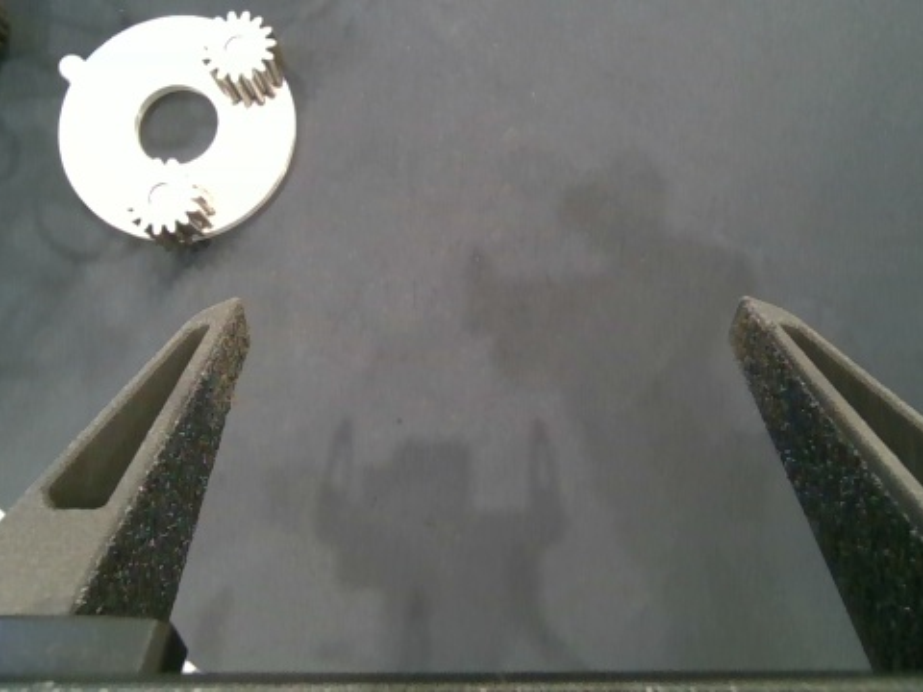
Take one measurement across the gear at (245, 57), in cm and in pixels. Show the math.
Physical span ~ 4.0 cm
Opposite edges: (207, 65), (275, 52)
Span in pixels = sqrt((275 - 207)**2 + (65 - 52)**2) = 69 px
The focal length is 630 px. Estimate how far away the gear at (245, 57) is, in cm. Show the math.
Depth = focal length * physical span / span in pixels = 630 * 4.0 / 69 = 36.5 cm
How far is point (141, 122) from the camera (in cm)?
37.1
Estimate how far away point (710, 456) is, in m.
0.346
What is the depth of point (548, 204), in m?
0.364
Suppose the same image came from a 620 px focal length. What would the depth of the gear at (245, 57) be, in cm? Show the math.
Depth = focal length * physical span / span in pixels = 620 * 4.0 / 69 = 35.9 cm
